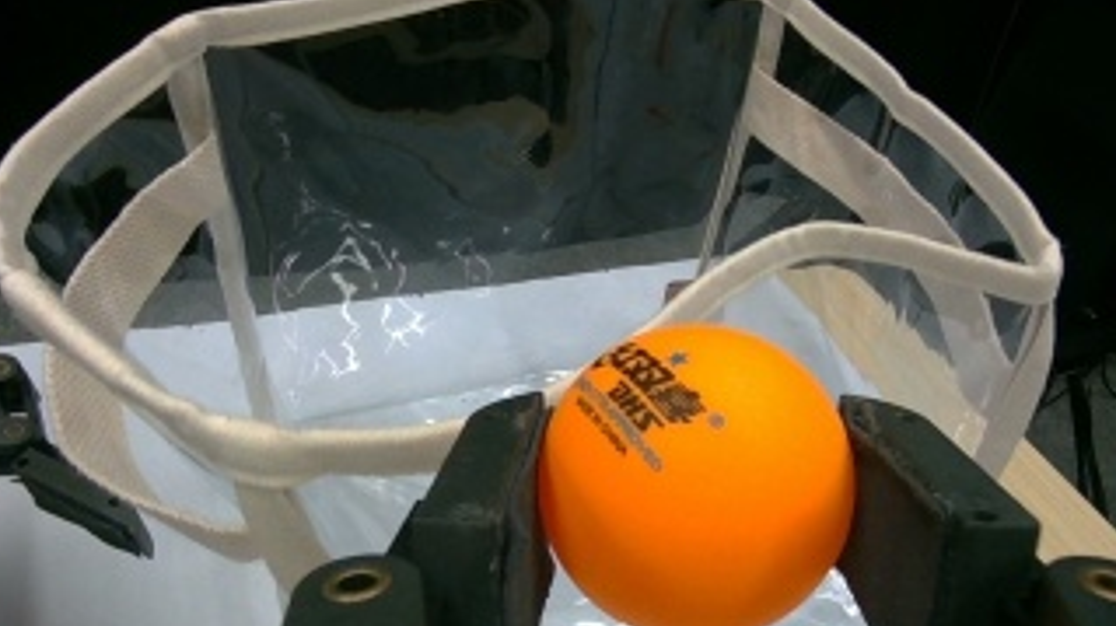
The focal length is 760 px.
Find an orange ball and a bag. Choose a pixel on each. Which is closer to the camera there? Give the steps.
Orange ball: pixel (694, 470), depth ≈ 8.5 cm
Bag: pixel (376, 194), depth ≈ 34.8 cm
Depths: 8.5 < 34.8
Closer: orange ball
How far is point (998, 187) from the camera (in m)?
0.222
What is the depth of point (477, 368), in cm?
42.2
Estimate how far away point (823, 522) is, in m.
0.089
